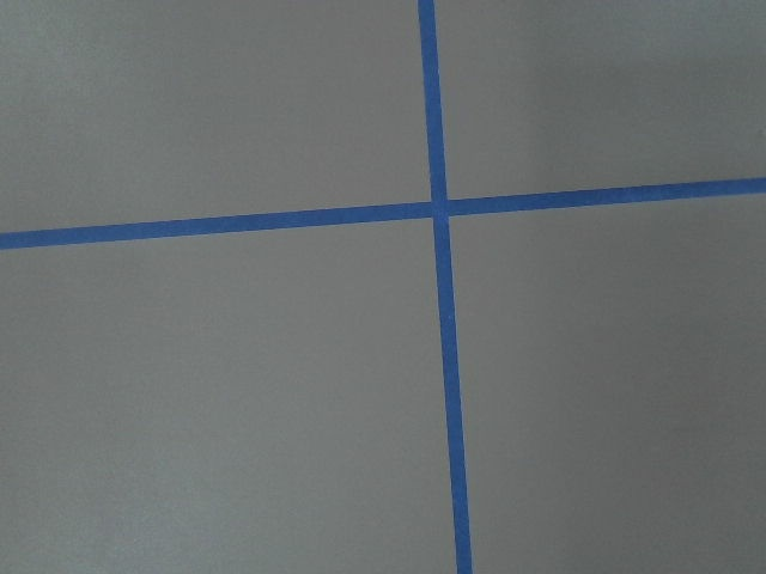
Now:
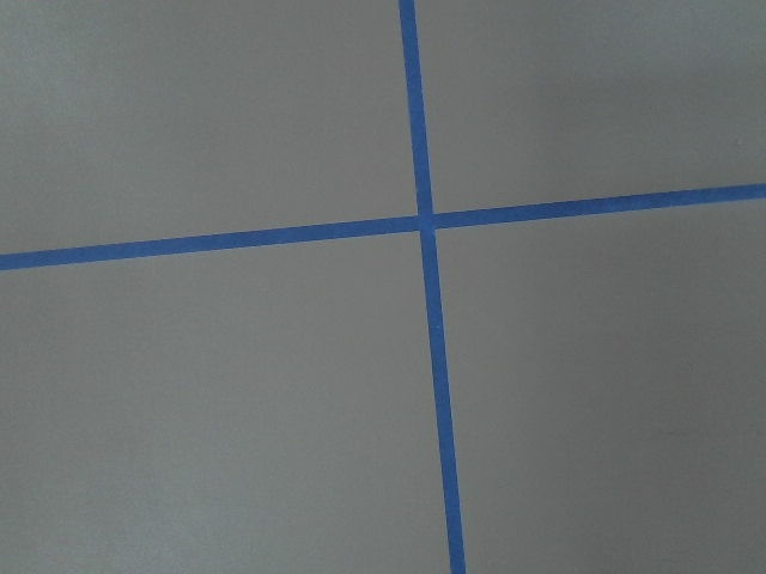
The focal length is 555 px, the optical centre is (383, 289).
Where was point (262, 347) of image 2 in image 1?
[267, 335]
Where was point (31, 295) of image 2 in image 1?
[27, 277]
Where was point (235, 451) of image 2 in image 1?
[237, 441]
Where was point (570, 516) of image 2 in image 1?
[579, 512]
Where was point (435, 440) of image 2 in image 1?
[443, 433]
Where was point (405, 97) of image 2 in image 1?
[420, 78]
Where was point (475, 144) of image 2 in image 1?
[492, 128]
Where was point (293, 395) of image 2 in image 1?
[299, 384]
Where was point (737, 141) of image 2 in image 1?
[761, 132]
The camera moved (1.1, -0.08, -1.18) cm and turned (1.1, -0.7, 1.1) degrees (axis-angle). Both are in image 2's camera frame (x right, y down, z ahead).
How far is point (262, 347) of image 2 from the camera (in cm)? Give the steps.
In image 1: (267, 335)
Lens distortion: small
With the camera's turn undone = (267, 335) rotated by (-1.1, 0.7, -1.1) degrees = (275, 348)
Parallax in x = 275 - 262 = 13 px
Pixels from centre = 275 - 383 = -108 px
Depth = (focal length * move right - pixels from centre * move ahead) / parallax = (555 * 1.1 - (-108) * (-1.18)) / 13 = (610.5 - 127.44) / 13 = 483.06 / 13 = 37.2 cm
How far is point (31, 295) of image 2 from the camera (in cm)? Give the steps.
In image 1: (27, 277)
Lens distortion: small
With the camera's turn undone = (27, 277) rotated by (-1.1, 0.7, -1.1) degrees = (36, 294)
Parallax in x = 36 - 31 = 5 px, too small to triangulate
Estimated depth ≈ 36.3 cm
